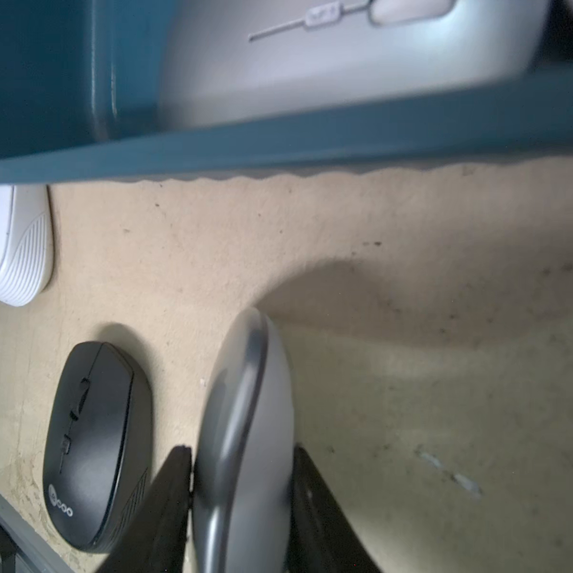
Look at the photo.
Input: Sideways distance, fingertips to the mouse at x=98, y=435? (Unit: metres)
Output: Around 0.063 metres left.
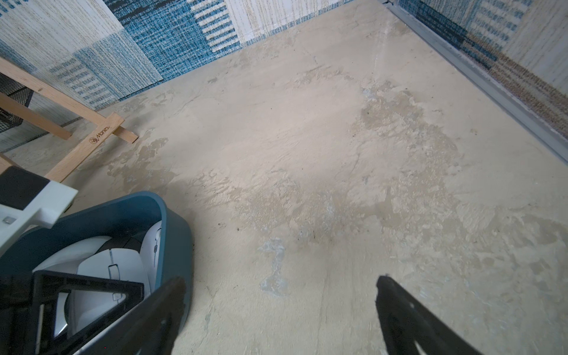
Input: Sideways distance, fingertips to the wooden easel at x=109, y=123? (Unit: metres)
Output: Around 0.302 metres left.
